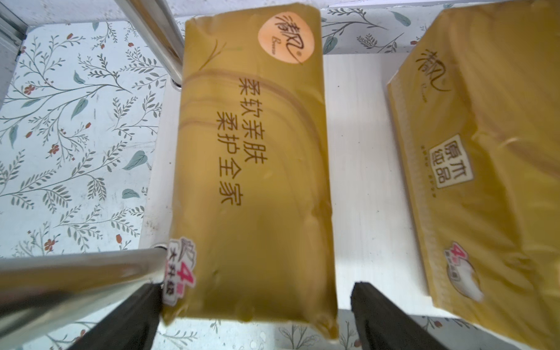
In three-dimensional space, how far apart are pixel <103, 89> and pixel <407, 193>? 14.5 inches.
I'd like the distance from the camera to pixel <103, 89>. 10.3 inches.
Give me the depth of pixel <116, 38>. 11.1 inches.
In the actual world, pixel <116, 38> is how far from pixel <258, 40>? 12.2 inches.
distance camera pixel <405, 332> 2.7 inches.
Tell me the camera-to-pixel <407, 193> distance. 6.5 inches.
